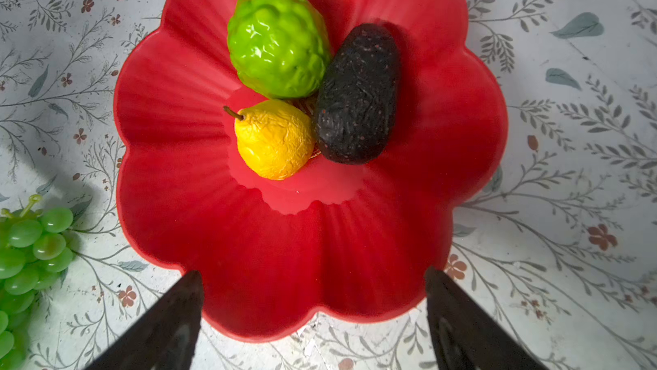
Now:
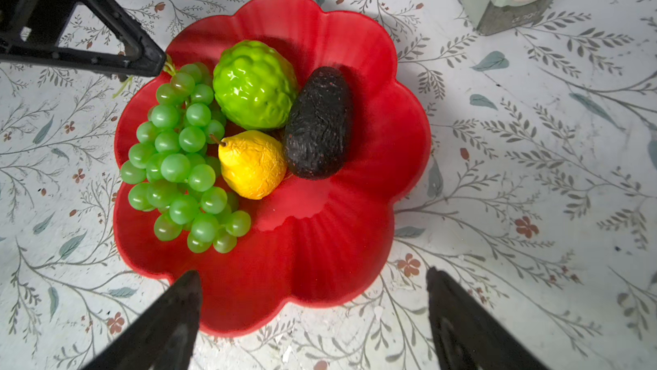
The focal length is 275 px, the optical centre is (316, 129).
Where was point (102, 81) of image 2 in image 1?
[98, 27]
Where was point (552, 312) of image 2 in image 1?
[622, 336]
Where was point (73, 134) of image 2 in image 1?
[71, 88]
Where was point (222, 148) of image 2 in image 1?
[239, 122]
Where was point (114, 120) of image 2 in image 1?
[114, 75]
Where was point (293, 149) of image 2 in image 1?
[327, 128]
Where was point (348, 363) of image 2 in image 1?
[377, 364]
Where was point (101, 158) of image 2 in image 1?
[102, 118]
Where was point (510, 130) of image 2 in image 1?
[595, 117]
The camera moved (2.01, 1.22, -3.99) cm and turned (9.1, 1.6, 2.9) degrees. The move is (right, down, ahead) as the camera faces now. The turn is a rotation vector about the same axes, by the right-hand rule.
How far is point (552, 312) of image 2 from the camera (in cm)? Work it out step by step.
Match in image 1: (622, 336)
Lens distortion: small, but non-square pixels can throw off triangulation
Estimated depth ~ 18.5 cm
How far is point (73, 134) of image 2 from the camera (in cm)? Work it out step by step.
Match in image 1: (71, 88)
Lens distortion: small
Corrected for the turn = (71, 88) rotated by (-9.1, -1.6, -2.9) degrees = (58, 144)
Parallax in x = 58 - 73 = -15 px
Pixels from centre = 58 - 316 = -258 px
Depth = (focal length * move right - pixels from centre * move ahead) / parallax = (275 * 2.01 - (-258) * (-3.99)) / (-15) = (552.75 - 1029.42) / (-15) = -476.67 / (-15) = 31.8 cm
